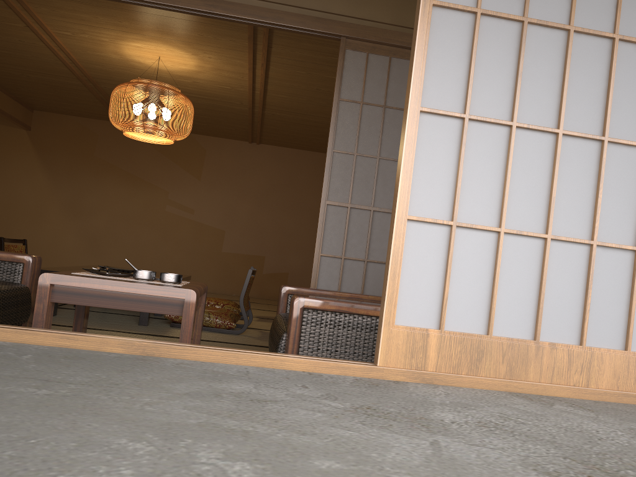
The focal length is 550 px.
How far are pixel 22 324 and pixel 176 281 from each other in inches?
35.2

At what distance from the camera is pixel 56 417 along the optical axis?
80cm

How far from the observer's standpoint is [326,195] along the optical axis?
3.09 metres

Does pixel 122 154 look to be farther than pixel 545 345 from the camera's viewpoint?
Yes

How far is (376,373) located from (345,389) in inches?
7.8

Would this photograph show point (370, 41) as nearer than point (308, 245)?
Yes

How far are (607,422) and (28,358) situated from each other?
126cm

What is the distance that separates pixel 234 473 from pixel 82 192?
28.8 ft

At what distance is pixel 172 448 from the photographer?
2.41ft

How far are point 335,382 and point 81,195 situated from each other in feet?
27.3

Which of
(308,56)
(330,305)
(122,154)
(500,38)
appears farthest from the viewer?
(122,154)

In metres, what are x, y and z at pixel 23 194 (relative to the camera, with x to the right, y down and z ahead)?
(-4.55, -0.85, 8.50)

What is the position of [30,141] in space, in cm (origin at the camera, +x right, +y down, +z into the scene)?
(-445, -166, 852)

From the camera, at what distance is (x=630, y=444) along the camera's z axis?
105 centimetres

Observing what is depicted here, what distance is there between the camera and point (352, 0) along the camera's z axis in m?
3.17

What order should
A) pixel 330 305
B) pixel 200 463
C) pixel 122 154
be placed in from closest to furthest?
pixel 200 463 < pixel 330 305 < pixel 122 154

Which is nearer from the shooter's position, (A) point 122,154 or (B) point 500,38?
(B) point 500,38

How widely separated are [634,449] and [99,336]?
3.83 ft

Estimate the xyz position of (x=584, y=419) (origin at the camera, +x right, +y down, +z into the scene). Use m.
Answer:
(0.59, 0.38, 1.22)

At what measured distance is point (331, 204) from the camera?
309cm

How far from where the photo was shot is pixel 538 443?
974 mm

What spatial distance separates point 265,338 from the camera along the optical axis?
14.7 ft

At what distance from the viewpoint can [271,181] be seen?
8.97 meters
